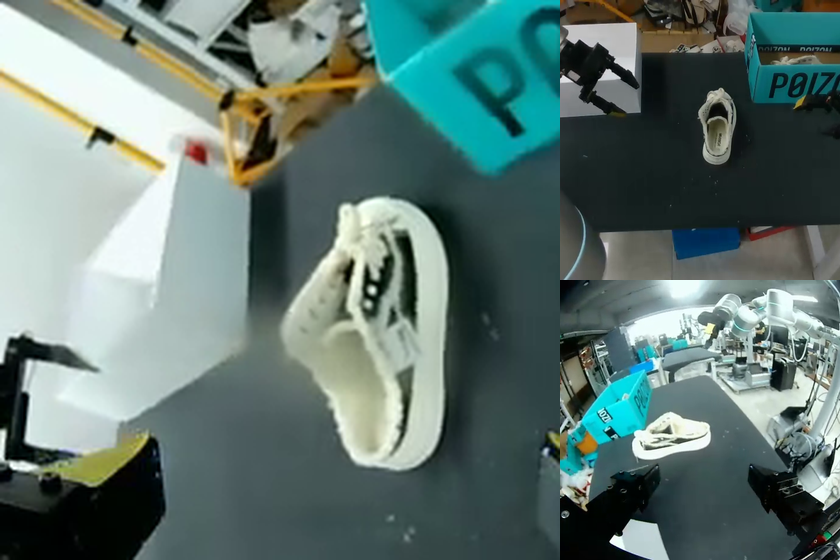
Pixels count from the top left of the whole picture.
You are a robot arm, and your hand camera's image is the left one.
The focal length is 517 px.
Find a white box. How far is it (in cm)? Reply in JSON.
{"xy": [169, 276], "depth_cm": 61.3}
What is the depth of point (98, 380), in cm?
70.0
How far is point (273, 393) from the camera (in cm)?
57.9
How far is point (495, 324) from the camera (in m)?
0.41
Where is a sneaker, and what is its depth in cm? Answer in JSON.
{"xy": [373, 327], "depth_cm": 39.1}
